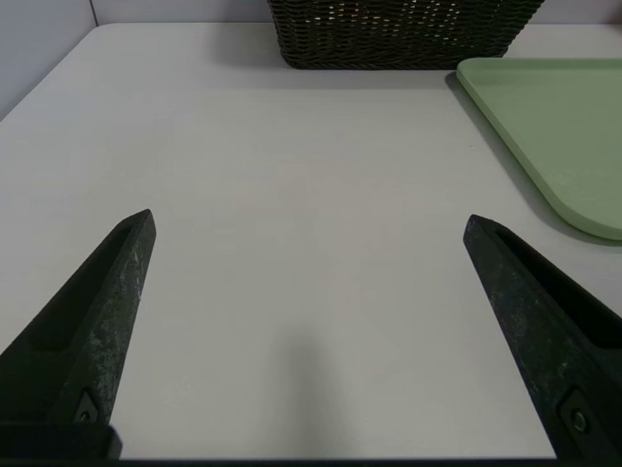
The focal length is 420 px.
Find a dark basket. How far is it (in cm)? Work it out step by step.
Location: (400, 35)
Edge pixels: (276, 35), (516, 35)
Size in the image = 516 - 276 = 240 px
Real size: about 24.0 cm
Depth = focal length * real size / size in the image = 420 * 24.0 / 240 = 42.0 cm
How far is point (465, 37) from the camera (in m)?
0.413
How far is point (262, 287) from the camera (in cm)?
22.9
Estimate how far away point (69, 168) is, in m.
0.315
